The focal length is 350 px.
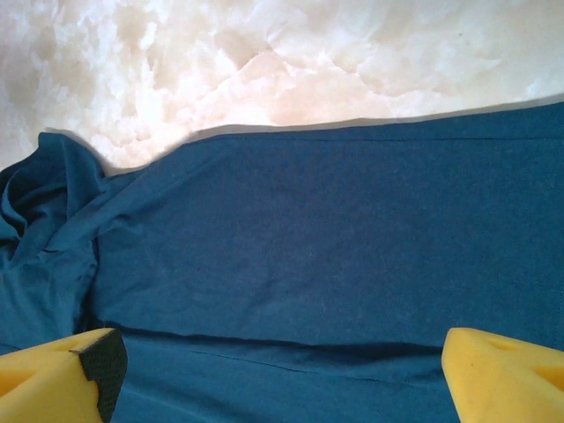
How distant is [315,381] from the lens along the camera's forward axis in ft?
0.840

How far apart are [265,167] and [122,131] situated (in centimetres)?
16.3

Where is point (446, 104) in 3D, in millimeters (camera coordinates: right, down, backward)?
(99, -67, -208)

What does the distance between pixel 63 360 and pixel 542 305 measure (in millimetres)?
228

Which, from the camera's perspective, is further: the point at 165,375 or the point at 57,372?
the point at 165,375

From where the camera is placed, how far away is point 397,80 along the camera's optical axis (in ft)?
0.719

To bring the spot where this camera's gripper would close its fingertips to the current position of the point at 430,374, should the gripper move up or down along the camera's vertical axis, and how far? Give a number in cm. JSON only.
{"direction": "down", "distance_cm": 6.6}

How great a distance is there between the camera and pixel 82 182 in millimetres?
341

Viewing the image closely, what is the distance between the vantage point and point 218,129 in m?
0.283

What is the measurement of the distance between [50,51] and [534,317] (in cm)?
49.3

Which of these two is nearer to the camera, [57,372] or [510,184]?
[57,372]

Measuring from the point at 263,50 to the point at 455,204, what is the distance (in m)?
0.174

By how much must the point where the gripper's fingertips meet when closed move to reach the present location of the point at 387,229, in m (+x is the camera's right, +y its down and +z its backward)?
(0.068, -0.026, -0.135)

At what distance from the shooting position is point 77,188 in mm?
339

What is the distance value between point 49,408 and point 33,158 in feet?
1.252

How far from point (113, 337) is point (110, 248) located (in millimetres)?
285

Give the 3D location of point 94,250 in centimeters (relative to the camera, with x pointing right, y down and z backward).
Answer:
(-19.1, 3.6, -35.1)

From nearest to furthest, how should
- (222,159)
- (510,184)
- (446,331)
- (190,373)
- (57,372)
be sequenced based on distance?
(57,372) < (510,184) < (446,331) < (222,159) < (190,373)

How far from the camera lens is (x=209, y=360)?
0.980 ft

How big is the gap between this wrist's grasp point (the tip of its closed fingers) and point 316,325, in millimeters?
170

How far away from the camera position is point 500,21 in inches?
7.58

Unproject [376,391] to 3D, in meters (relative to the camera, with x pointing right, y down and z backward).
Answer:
(0.065, 0.121, -0.236)

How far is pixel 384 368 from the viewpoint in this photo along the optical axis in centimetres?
23.1

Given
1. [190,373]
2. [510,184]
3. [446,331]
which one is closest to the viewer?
[510,184]

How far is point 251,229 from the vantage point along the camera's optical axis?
0.273 metres

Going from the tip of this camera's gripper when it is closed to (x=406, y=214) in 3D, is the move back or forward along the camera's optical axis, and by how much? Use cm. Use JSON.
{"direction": "forward", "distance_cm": 12.8}

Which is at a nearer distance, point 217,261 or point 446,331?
point 446,331
